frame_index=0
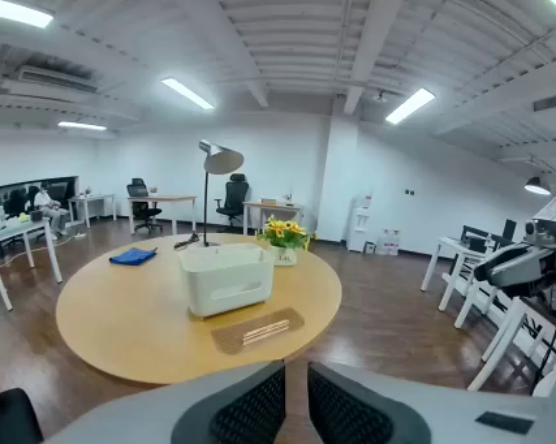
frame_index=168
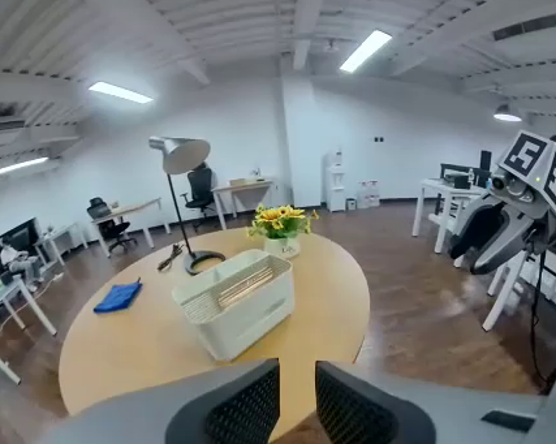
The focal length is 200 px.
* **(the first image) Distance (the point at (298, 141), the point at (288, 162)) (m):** 0.5
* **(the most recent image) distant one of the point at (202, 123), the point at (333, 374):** point at (202, 123)
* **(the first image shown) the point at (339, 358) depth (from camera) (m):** 1.2
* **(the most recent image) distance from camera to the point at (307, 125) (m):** 4.0
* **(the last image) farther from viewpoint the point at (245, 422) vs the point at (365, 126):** point at (365, 126)
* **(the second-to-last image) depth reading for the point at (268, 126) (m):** 4.6
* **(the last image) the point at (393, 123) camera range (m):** 3.9
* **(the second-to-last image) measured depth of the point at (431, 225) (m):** 3.9
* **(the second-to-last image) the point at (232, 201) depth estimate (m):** 4.6
